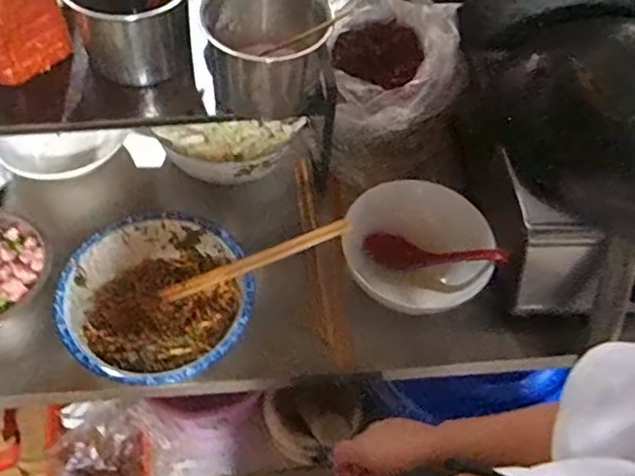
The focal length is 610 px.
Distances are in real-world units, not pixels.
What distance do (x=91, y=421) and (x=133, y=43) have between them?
0.73 meters

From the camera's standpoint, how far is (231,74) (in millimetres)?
639

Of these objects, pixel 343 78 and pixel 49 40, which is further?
pixel 343 78

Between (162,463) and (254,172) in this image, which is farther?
(162,463)

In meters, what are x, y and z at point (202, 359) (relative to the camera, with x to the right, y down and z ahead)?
(-0.113, 0.119, 0.601)

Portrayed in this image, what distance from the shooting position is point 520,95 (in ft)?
2.40

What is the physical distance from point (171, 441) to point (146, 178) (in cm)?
57.3

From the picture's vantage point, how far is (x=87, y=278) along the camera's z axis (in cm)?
66.8

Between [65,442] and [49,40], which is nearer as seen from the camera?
[49,40]

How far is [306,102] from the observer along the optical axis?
2.197 feet

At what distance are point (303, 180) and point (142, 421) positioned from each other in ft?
2.01

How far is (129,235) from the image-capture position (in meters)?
0.68

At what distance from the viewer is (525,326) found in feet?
2.25

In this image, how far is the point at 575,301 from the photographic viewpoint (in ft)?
2.17

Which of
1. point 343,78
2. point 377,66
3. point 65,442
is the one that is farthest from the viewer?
point 65,442

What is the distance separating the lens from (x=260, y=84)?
0.64 m

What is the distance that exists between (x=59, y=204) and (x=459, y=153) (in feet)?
1.74

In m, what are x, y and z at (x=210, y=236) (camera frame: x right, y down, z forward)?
(-0.120, -0.001, 0.689)

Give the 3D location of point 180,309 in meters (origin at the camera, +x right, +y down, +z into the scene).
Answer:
(-0.151, 0.078, 0.674)

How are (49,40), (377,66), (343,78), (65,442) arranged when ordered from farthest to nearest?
(65,442) → (377,66) → (343,78) → (49,40)

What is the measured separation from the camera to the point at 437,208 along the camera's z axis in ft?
2.25

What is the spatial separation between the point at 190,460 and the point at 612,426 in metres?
1.03

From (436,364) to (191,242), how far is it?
322 mm
